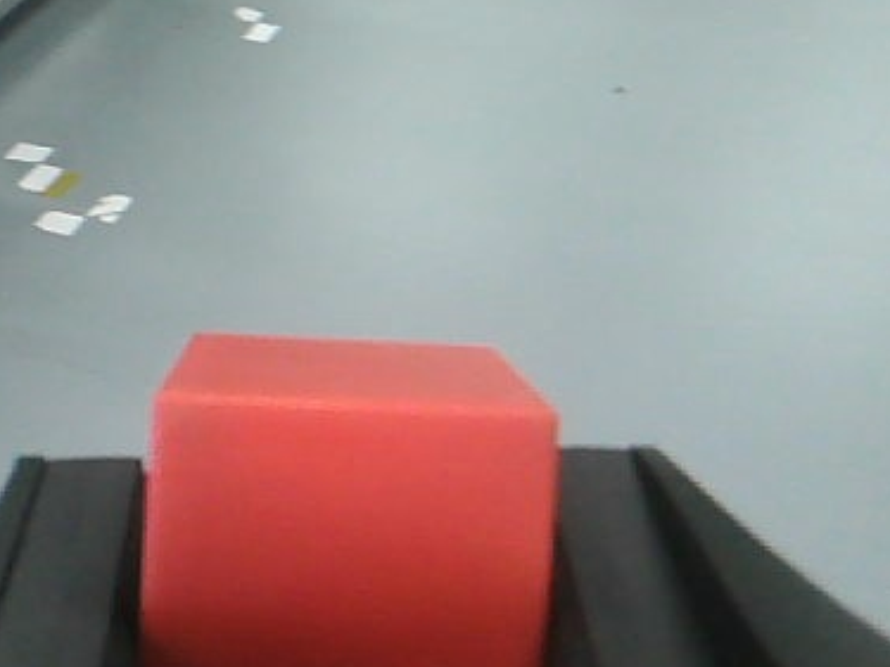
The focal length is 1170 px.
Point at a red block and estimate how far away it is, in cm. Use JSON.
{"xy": [352, 492], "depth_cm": 9.7}
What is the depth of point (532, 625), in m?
0.099
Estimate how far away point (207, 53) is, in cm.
221.9
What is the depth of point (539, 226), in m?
1.723
